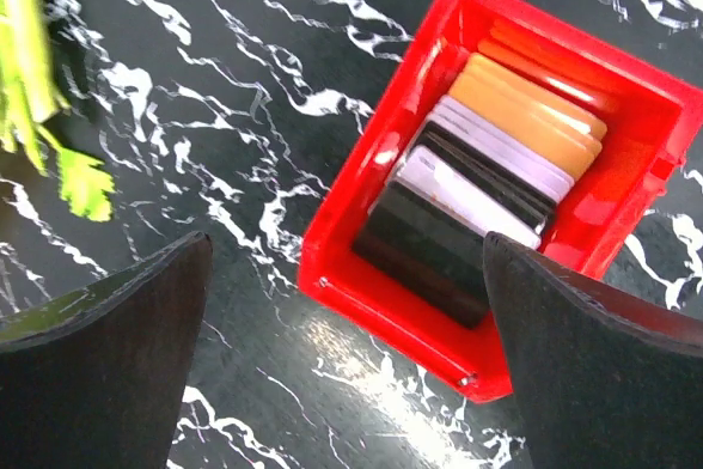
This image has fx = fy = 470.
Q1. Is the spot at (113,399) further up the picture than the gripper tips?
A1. no

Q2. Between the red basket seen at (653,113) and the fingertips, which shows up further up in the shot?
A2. the red basket seen at (653,113)

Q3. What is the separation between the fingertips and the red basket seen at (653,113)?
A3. 15.3 cm

